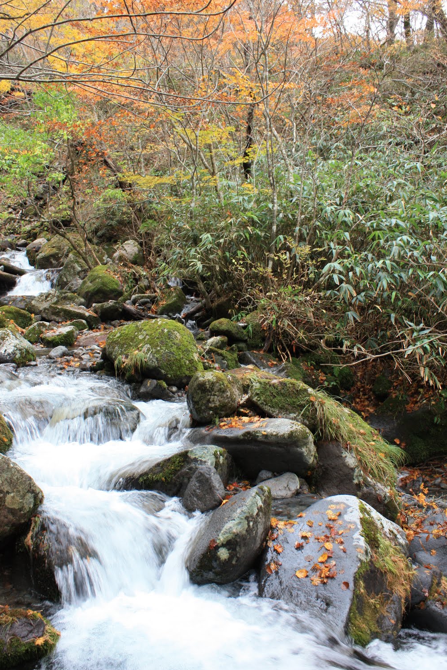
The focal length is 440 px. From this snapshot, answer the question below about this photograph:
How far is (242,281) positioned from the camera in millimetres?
8198

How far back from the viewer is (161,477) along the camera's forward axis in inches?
178

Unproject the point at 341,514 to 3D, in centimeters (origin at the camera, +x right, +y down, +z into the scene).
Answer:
(103, 157, 383)

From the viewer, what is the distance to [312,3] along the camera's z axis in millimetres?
10788

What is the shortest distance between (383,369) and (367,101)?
25.7 ft

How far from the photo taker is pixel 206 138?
9.14 metres

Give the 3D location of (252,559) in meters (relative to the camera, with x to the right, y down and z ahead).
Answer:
(0.24, 1.88, 3.67)

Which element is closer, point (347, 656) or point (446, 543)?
point (347, 656)

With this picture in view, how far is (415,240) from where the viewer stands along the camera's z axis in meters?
6.16

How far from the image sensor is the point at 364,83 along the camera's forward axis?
12000 millimetres

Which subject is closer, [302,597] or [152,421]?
[302,597]

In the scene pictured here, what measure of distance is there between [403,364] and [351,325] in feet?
3.17

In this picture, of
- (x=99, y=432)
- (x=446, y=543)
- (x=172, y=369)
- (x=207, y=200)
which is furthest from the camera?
(x=207, y=200)

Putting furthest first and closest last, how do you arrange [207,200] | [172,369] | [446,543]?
[207,200] → [172,369] → [446,543]

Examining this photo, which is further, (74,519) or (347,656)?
(74,519)

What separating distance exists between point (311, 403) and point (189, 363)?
7.03 ft

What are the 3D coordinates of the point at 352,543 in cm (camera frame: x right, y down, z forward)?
(104, 169, 353)

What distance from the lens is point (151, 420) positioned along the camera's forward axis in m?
5.82

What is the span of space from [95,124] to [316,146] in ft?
19.5

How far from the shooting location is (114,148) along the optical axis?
13.7 metres

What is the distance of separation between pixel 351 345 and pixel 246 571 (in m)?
4.06

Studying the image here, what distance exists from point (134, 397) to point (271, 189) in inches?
173

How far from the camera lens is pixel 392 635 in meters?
3.31
